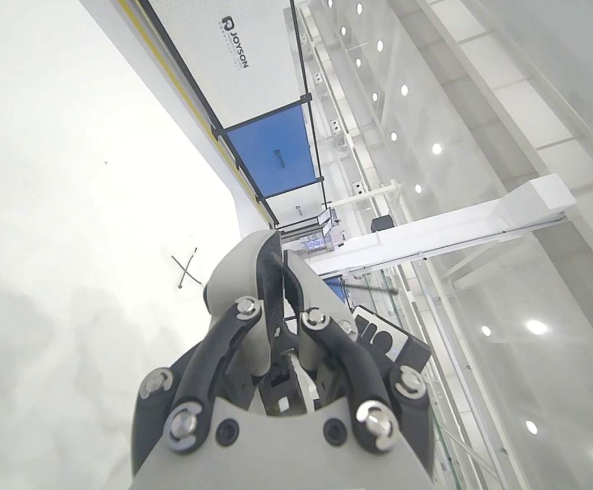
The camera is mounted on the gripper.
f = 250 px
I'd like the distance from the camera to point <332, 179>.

4.44 metres

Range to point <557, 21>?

2.00 metres

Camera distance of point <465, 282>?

3.58 metres

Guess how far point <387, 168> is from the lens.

4.39 metres

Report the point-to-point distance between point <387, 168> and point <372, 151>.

0.40 metres

